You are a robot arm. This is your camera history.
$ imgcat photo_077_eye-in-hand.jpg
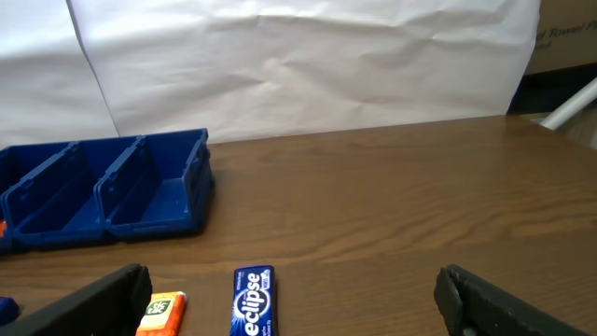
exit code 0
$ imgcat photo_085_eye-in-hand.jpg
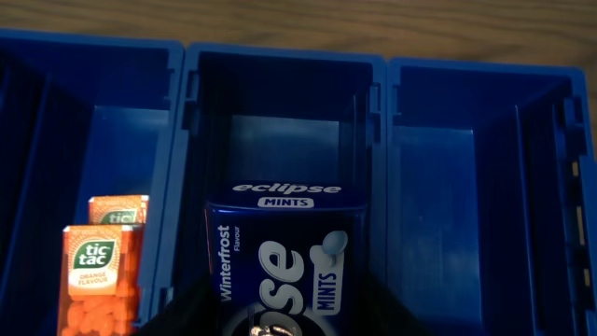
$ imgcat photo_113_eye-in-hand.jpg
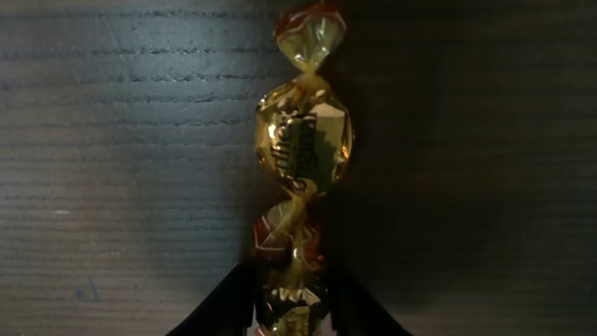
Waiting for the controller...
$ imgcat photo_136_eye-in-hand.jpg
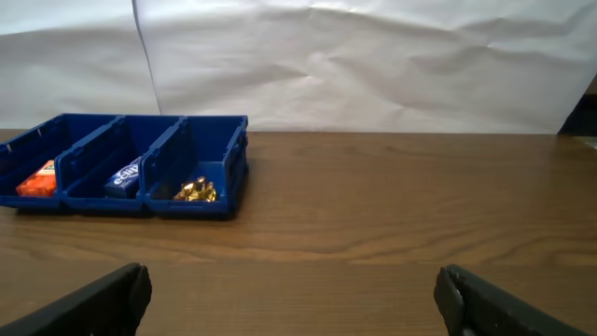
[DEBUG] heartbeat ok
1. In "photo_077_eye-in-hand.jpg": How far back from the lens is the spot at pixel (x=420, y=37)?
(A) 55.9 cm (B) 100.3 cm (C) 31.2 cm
(A) 55.9 cm
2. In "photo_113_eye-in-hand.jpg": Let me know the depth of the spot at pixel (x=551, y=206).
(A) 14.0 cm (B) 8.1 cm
(B) 8.1 cm
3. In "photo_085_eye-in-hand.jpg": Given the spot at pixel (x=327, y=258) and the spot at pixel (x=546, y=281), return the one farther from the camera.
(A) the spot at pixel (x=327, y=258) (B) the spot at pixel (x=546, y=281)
(B) the spot at pixel (x=546, y=281)
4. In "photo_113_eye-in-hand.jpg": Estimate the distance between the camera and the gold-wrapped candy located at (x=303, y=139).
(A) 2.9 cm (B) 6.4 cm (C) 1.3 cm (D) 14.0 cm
(B) 6.4 cm
